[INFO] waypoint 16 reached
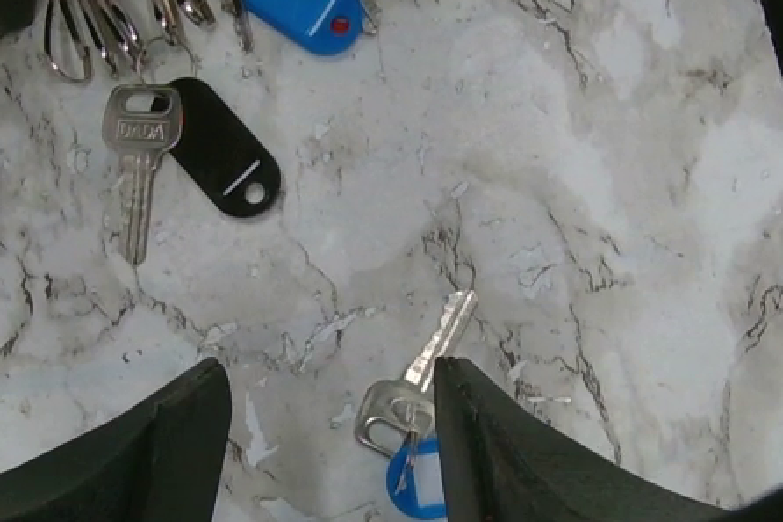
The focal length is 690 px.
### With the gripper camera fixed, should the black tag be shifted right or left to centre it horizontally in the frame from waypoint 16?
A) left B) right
B

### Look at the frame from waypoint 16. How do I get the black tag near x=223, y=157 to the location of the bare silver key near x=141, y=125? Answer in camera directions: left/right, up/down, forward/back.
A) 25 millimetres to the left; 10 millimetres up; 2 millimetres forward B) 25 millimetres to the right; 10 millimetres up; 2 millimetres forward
A

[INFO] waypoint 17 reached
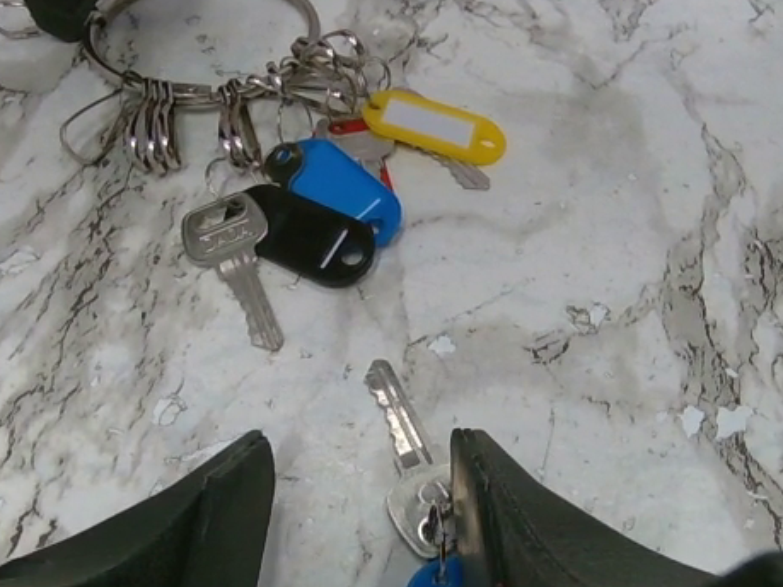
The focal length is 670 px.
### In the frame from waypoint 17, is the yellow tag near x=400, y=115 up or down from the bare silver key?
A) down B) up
B

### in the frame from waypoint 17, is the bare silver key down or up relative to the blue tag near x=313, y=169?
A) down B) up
A

